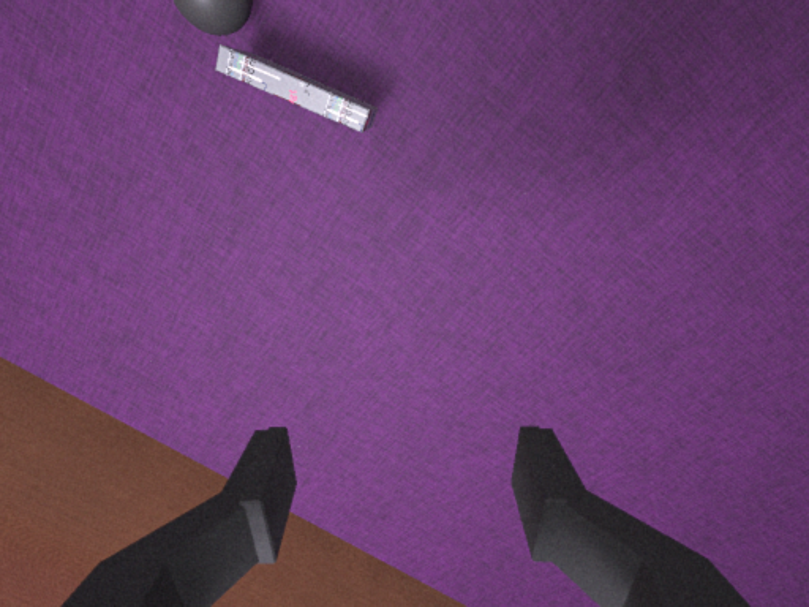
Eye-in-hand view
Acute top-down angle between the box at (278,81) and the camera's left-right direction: 22°
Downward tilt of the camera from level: 64°
